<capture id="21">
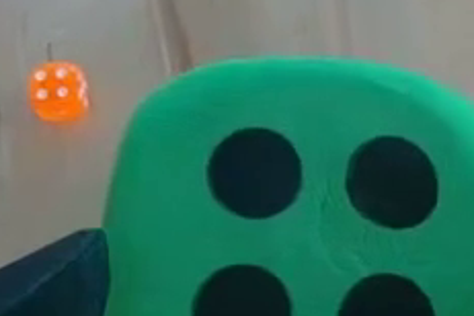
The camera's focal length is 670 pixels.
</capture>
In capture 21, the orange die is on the left.
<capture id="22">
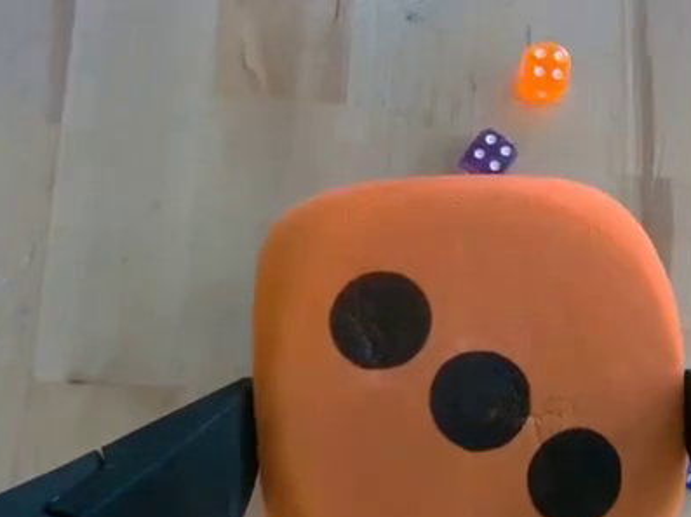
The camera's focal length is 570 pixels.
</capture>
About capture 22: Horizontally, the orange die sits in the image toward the right.
